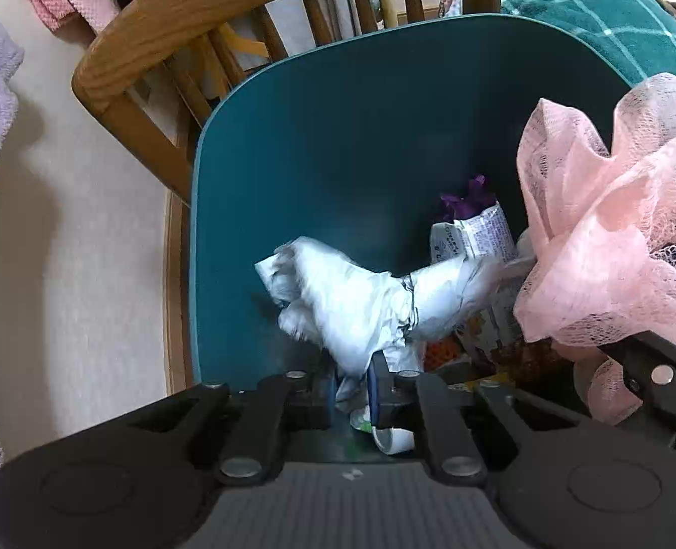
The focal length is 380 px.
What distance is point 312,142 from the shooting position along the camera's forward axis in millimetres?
236

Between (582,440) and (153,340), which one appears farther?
(153,340)

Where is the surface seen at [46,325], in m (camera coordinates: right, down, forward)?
(-0.528, 0.095, 0.523)

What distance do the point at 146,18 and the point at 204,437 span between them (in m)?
0.360

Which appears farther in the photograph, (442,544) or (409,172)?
(409,172)

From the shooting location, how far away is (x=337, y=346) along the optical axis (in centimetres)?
13.6

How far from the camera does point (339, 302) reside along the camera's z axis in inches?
5.53

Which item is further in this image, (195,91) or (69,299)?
(69,299)

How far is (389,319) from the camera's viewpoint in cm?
14.3

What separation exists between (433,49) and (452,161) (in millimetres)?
98

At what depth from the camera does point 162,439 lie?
0.210 ft

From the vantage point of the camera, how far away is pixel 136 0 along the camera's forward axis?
9.44 inches

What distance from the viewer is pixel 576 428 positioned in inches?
2.47

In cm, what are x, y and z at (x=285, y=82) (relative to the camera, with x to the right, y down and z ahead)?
(-3.1, -11.0, 19.5)

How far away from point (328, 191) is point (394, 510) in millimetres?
248

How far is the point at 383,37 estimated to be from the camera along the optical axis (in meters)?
0.185

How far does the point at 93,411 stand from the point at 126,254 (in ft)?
1.327
